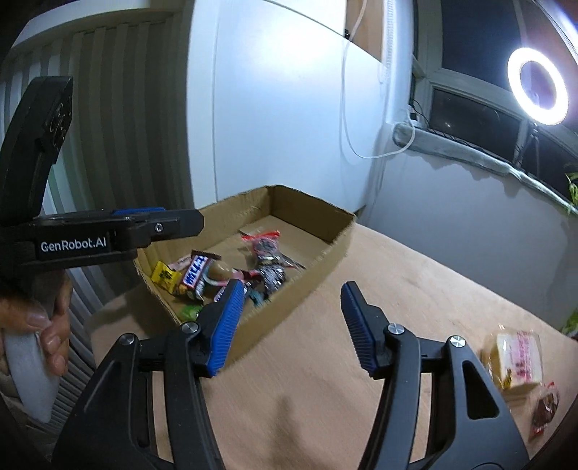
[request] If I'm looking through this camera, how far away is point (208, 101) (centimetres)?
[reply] 22.8 centimeters
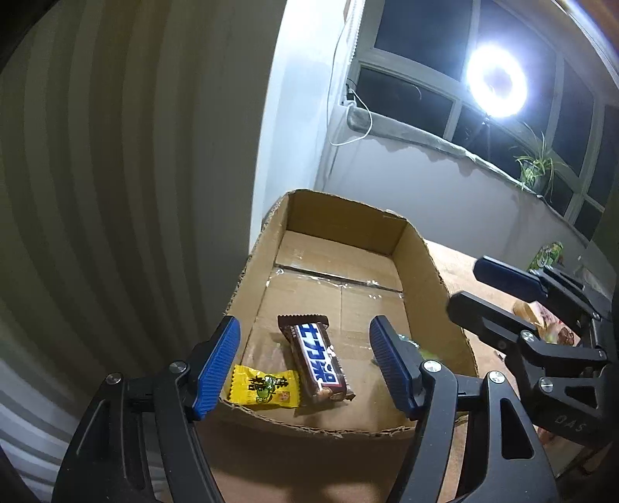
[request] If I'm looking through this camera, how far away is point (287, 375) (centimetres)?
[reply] 14.9 centimeters
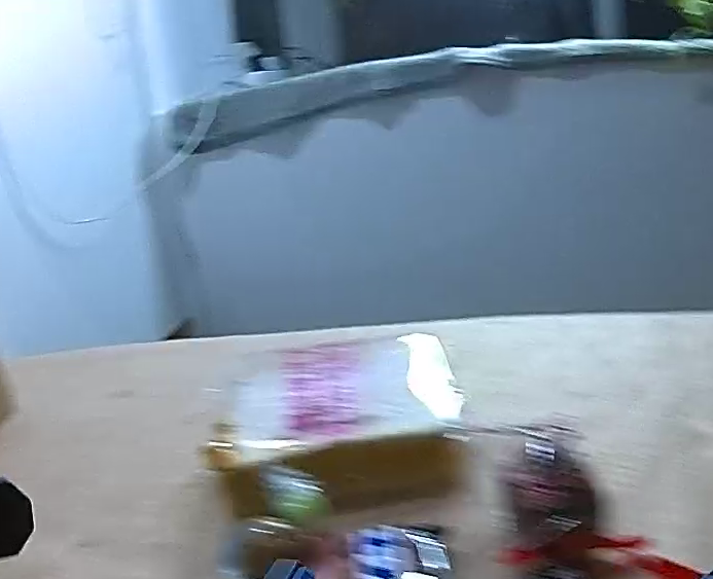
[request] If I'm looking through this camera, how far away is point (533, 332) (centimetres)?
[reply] 38.2 centimeters
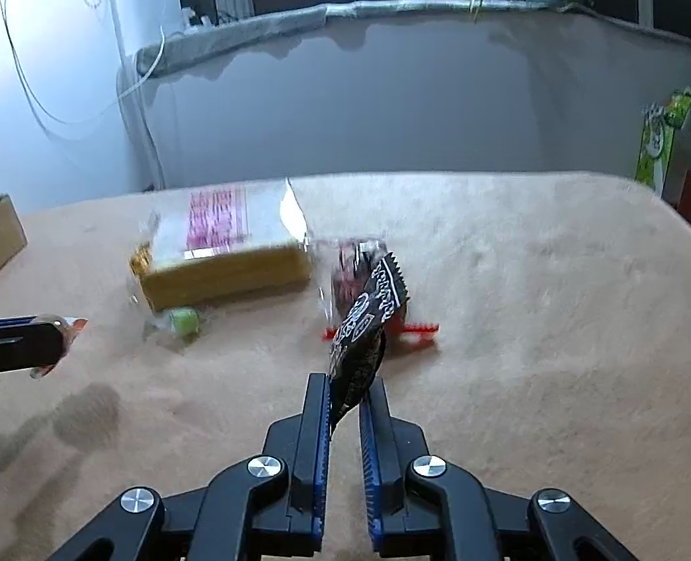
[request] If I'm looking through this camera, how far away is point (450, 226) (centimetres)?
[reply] 28.5 centimeters
